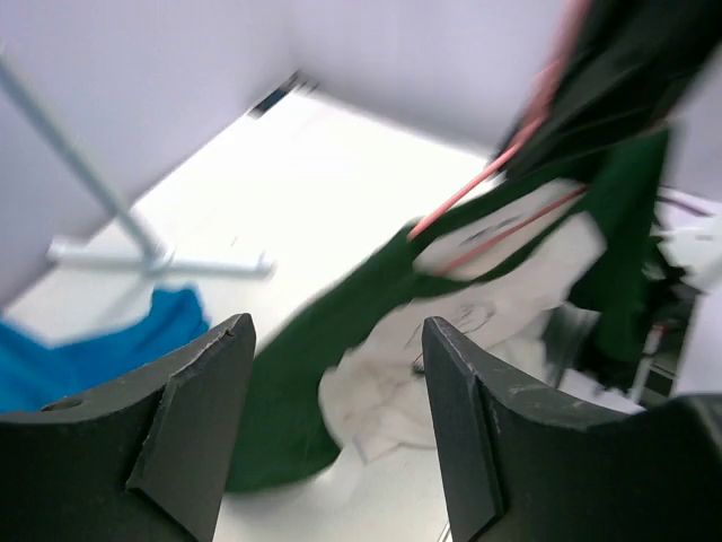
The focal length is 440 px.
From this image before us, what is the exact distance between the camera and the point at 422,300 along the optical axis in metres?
0.32

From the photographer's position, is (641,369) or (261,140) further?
(261,140)

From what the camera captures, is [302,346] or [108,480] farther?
[302,346]

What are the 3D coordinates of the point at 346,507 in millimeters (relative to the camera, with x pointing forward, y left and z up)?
(505, 6, -266)

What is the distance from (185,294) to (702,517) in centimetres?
68.9

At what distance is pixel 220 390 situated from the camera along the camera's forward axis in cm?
11.4

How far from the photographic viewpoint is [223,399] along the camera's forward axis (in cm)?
11.7

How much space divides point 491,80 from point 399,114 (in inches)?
8.57

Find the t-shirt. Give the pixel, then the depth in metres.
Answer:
(384,395), 0.570 metres

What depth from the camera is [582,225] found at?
0.37 m

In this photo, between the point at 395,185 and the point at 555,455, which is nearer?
the point at 555,455

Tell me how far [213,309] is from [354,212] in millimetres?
279

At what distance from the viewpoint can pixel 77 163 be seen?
0.50m

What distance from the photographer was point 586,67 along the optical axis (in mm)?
211

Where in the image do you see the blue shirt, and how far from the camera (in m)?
(90, 350), 0.620 m

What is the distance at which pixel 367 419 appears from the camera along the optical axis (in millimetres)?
560

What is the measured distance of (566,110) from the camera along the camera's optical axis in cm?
21.9

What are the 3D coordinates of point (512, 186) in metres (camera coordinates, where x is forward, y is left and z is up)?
(0.265, -0.096, 0.053)

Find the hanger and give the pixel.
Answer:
[469, 185]

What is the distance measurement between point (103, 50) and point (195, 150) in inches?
9.71
